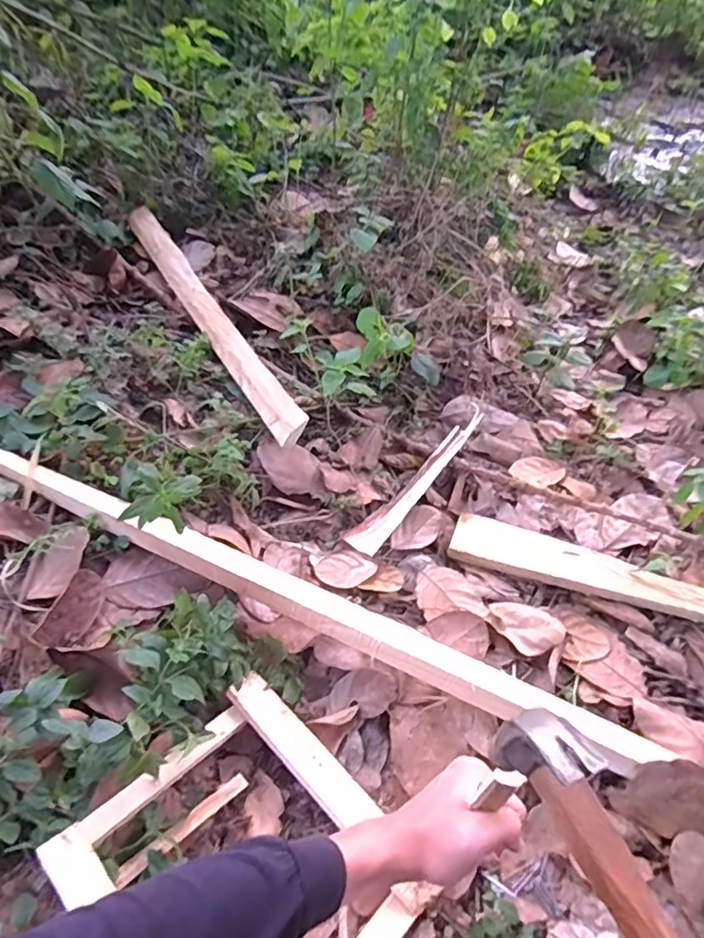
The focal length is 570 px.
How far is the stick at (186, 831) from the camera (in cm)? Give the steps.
Edge pixels: (115, 884), (245, 778)
Real span ≈ 16.8 cm
Apparent span = sqrt((245 - 115)^2 + (884 - 778)^2) = 168 px
Distance = focal length * real span / apparent span = 570 * 16.8 / 168 = 57.0 cm
